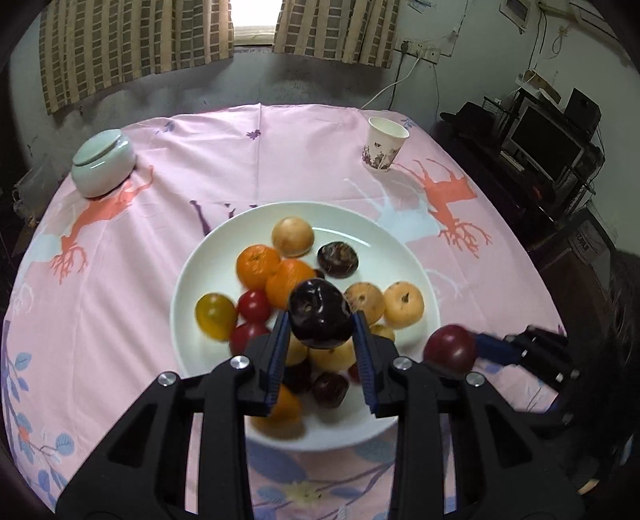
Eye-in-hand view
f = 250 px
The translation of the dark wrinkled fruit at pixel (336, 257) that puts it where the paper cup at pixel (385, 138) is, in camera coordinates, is 86 mm to the right, 185 mm up and 93 mm forward.
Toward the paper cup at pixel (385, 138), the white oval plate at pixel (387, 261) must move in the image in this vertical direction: up.
